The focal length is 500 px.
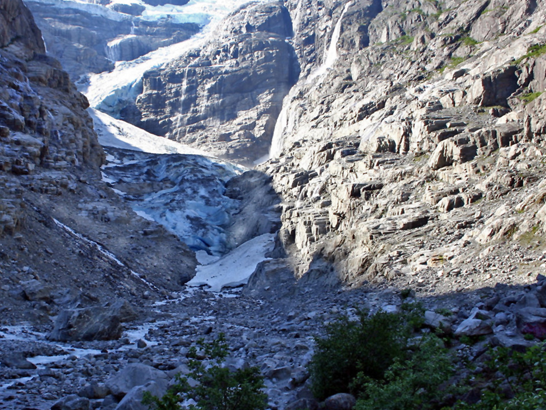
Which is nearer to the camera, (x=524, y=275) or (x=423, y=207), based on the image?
(x=524, y=275)

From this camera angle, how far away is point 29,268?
24861mm

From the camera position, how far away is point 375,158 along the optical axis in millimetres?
42399

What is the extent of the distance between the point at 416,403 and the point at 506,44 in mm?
53602

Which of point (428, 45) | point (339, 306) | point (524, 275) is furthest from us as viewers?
point (428, 45)

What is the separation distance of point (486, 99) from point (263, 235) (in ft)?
79.8

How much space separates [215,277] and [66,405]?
36496 mm

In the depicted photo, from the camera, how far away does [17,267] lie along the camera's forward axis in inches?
961

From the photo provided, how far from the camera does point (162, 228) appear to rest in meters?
49.5

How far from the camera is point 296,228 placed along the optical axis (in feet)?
143

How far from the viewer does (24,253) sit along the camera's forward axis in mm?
26343

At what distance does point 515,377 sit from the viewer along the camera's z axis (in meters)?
7.14

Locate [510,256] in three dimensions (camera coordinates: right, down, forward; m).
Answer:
(9.82, 2.17, 21.78)

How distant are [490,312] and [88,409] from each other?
9.41 m

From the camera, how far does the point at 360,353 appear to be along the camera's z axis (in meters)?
9.57

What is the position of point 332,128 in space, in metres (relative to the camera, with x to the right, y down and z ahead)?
(7.66, -10.06, 66.87)

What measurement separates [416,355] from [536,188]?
19572 mm

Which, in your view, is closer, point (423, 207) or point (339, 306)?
point (339, 306)

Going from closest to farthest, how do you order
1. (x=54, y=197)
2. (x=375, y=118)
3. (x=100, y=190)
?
(x=54, y=197) → (x=100, y=190) → (x=375, y=118)

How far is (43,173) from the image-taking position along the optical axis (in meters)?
41.0

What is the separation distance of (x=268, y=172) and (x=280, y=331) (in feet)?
164

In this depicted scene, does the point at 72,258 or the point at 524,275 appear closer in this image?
the point at 524,275

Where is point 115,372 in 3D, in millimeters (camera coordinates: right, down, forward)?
(-4141, 4390, 12685)
